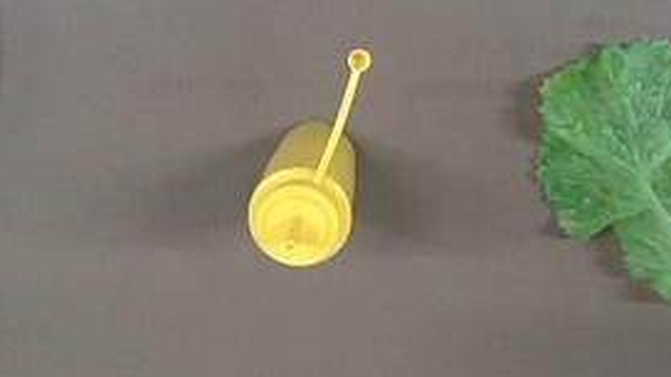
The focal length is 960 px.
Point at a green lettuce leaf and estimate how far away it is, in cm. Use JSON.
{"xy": [640, 129], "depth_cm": 54.1}
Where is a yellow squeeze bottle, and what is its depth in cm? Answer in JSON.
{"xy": [299, 210], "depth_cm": 42.6}
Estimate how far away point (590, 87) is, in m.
0.546
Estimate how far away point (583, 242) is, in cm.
57.9
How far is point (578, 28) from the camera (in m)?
0.550
